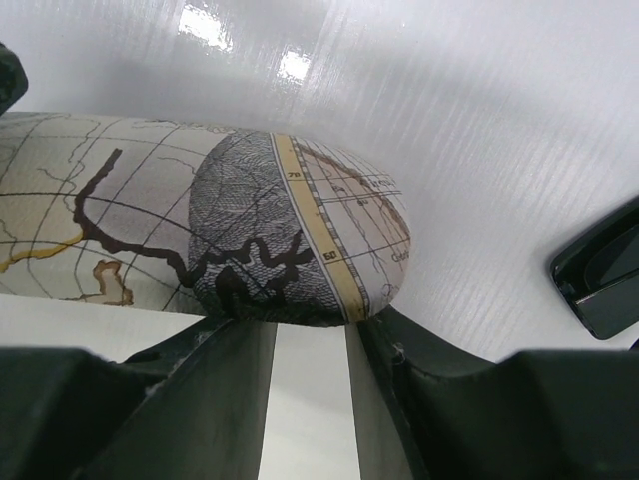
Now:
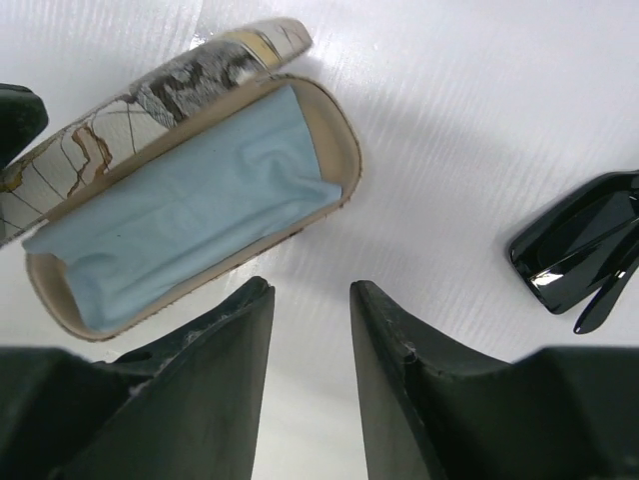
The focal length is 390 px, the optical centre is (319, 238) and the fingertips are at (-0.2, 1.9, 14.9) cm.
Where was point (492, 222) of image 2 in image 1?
[532, 233]
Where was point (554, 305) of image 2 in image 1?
[601, 331]
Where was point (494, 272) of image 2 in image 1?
[531, 288]
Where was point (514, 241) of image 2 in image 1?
[557, 256]
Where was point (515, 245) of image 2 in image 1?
[559, 261]
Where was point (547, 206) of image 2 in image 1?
[598, 217]
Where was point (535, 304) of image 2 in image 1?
[577, 327]
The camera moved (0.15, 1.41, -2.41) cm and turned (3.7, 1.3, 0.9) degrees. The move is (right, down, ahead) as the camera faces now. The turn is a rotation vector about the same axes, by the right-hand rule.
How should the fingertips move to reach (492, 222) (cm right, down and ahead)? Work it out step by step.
Match in image 1: (532, 233)
Lens distortion: small
Corrected for the turn = (532, 233) rotated by (-3.7, -1.3, -0.9) degrees = (521, 255)
Disparity in y = 255 - 222 = 33 px
Pixels from centre = 255 - 238 = 17 px
Depth = (focal length × move down - pixels from centre × move ahead) / disparity = (390 × 1.41 - 17 × (-2.41)) / 33 = (549.9 - (-40.97)) / 33 = 590.87 / 33 = 17.9 cm
Right of the camera = (x - centre x) × depth / focal length = (492 - 319) × 17.9 / 390 = 7.9 cm
Down from the camera = (y - centre y) × depth / focal length = (222 - 238) × 17.9 / 390 = -0.7 cm
Offset = (right, down, depth) - fingertips = (7.9, -0.7, 17.9) - (-0.2, 1.9, 14.9) = (8.1, -2.6, 3.0) cm
Between the fingers? no
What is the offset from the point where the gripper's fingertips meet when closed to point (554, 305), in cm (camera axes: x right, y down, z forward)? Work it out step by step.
Match in image 1: (601, 331)
Lens distortion: small
Corrected for the turn = (601, 331) rotated by (-3.7, -1.3, -0.9) degrees = (594, 352)
Disparity in y = 352 - 305 = 47 px
Pixels from centre = 352 - 238 = 114 px
Depth = (focal length × move down - pixels from centre × move ahead) / disparity = (390 × 1.41 - 114 × (-2.41)) / 47 = (549.9 - (-274.74)) / 47 = 824.64 / 47 = 17.5 cm
Right of the camera = (x - centre x) × depth / focal length = (554 - 319) × 17.5 / 390 = 10.5 cm
Down from the camera = (y - centre y) × depth / focal length = (305 - 238) × 17.5 / 390 = 3.0 cm
Offset = (right, down, depth) - fingertips = (10.5, 3.0, 17.5) - (-0.2, 1.9, 14.9) = (10.7, 1.1, 2.6) cm
Between the fingers? no
